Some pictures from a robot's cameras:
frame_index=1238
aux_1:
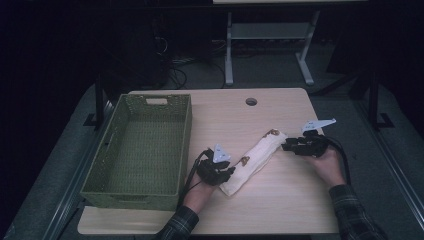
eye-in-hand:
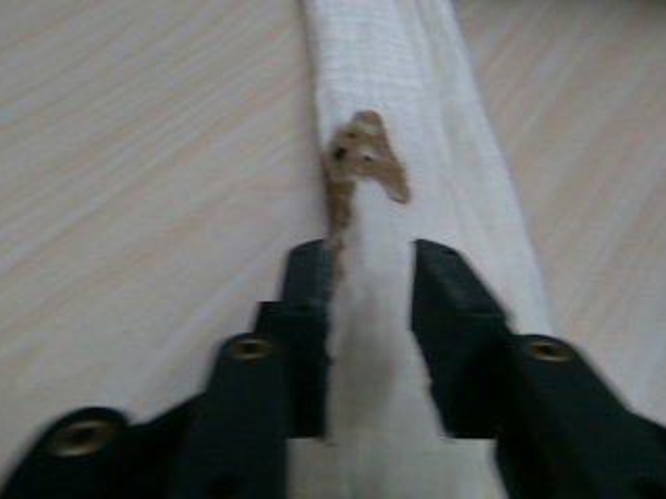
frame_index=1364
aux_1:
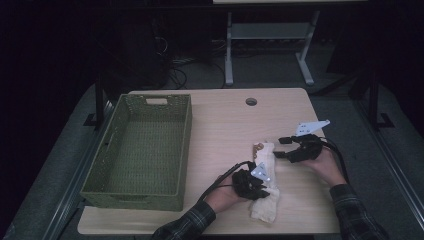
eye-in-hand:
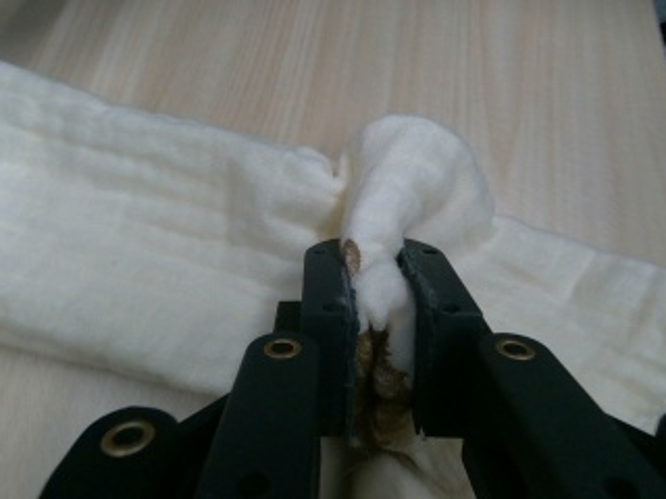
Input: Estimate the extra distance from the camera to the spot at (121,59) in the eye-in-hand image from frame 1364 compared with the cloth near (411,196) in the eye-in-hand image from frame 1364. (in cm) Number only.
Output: 4.1
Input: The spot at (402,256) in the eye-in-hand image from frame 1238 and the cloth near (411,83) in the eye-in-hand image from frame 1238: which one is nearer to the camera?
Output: spot at (402,256) in the eye-in-hand image from frame 1238
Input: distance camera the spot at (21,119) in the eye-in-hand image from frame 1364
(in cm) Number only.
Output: 11.9
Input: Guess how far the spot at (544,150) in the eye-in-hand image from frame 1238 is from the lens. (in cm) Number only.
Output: 18.7
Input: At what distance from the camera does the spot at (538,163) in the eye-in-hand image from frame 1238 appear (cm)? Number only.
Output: 18.4
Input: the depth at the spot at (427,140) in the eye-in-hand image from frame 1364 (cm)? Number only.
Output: 12.4
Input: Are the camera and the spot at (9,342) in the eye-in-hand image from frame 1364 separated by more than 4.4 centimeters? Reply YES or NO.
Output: YES
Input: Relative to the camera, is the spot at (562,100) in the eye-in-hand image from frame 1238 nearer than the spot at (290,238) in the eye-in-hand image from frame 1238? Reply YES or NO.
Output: NO
